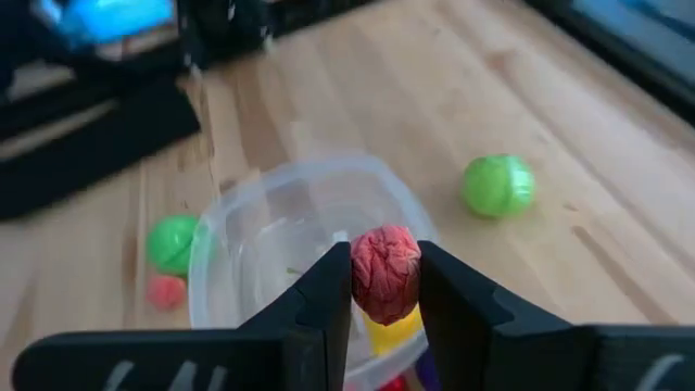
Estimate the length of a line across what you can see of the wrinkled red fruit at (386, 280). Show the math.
Physical size ≈ 2.9 cm
Edges: (386, 226), (386, 325)
Size in the image = 325 - 226 = 99 px
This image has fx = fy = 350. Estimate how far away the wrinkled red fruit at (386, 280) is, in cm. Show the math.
Distance = focal length × physical size / size in the image = 350 × 2.9 / 99 = 10.3 cm
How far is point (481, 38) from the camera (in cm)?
42.5
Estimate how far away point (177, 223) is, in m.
0.286
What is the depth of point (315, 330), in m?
0.058
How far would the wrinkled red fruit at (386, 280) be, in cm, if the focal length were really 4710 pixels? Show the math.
Distance = focal length × physical size / size in the image = 4710 × 2.9 / 99 = 138.0 cm
